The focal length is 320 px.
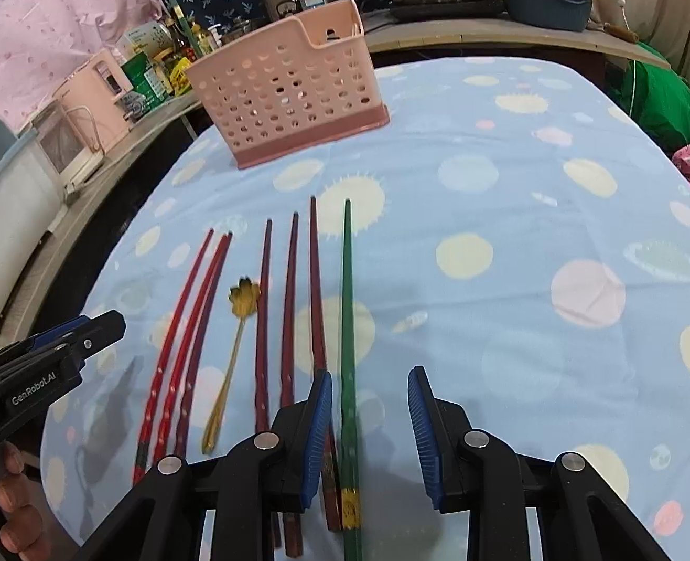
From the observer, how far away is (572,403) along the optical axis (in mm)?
116

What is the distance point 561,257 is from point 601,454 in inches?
4.46

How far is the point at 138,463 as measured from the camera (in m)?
0.168

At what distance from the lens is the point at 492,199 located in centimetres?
20.3

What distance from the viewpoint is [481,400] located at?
0.134m

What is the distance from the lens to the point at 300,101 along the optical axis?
289 millimetres

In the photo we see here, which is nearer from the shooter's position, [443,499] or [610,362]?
[443,499]

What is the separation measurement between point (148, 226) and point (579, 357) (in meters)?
0.455

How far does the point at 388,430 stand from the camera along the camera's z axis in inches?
5.55

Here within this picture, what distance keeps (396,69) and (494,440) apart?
1.715 feet

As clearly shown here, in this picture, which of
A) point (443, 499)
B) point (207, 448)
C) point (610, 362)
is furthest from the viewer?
point (207, 448)

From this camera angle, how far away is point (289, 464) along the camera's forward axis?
72 mm

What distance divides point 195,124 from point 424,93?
1.953 ft

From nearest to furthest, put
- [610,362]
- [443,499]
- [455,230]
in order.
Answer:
1. [443,499]
2. [610,362]
3. [455,230]

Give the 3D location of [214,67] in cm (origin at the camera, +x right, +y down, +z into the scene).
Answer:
(-13.3, -21.2, 25.3)

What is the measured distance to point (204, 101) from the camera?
0.286 metres

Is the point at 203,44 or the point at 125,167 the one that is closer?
the point at 125,167

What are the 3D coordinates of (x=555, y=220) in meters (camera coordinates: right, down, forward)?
(0.135, -0.041, 0.176)

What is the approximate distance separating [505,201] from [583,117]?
18.4 centimetres

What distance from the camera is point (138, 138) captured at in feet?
1.605

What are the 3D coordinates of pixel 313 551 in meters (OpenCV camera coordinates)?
(-0.018, 0.126, 0.113)

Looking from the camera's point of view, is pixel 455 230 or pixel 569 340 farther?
pixel 455 230

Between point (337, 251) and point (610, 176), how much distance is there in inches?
8.86
